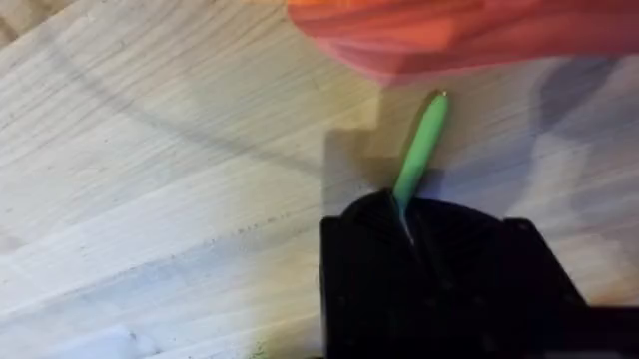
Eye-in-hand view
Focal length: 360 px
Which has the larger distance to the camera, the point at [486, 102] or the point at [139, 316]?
The point at [139, 316].

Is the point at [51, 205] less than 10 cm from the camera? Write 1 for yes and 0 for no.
0

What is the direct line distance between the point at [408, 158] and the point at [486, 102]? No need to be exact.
It's about 4 cm.

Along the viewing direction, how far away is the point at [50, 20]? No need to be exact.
About 16 cm.

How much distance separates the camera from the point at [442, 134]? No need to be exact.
18 cm from the camera.

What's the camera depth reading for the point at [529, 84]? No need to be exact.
The depth is 17 cm.

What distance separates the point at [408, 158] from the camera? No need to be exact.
I'd estimate 19 cm.

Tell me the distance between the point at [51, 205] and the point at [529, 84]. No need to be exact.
I'd say 27 cm.

